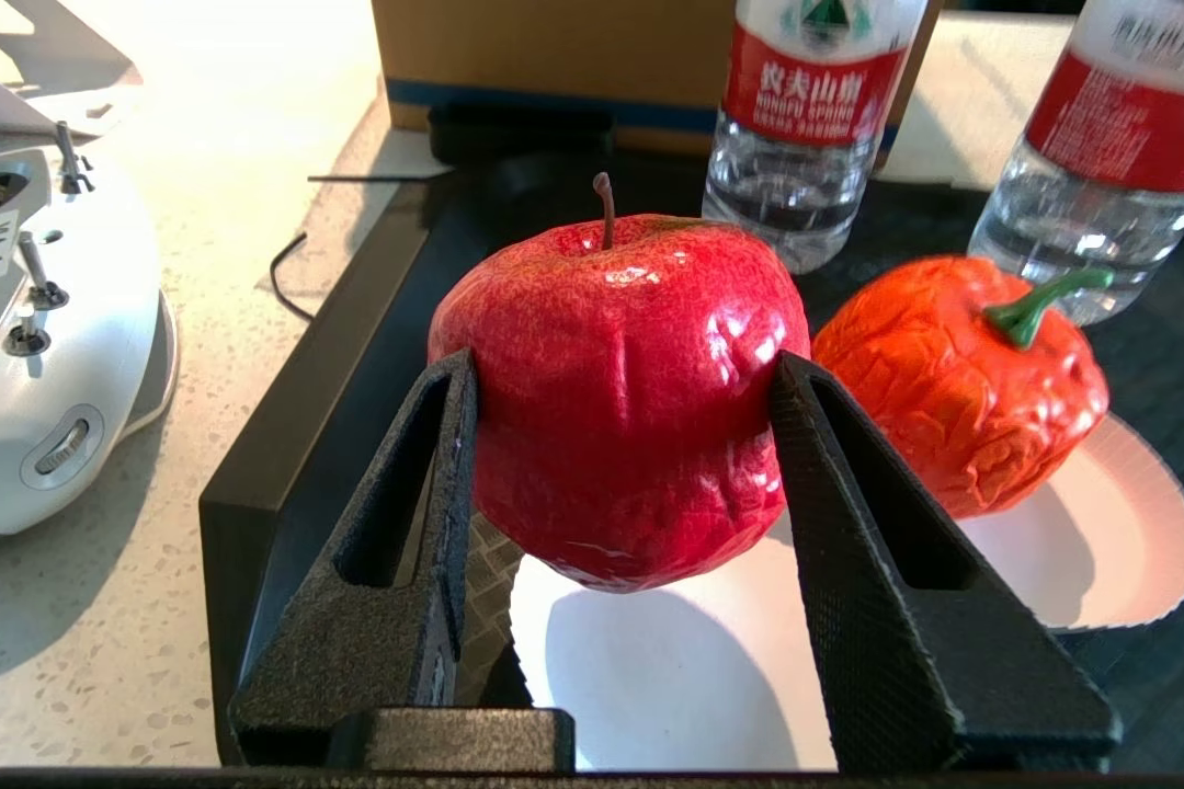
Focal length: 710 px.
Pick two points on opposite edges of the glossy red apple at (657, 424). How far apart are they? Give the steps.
Actual span ~ 6.4 cm
Opposite edges: (523, 240), (748, 548)
Span in the image = sqrt((748 - 523)**2 + (548 - 240)**2) = 381 px
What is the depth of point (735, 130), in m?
0.273
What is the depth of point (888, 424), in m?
0.192
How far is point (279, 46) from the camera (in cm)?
49.5
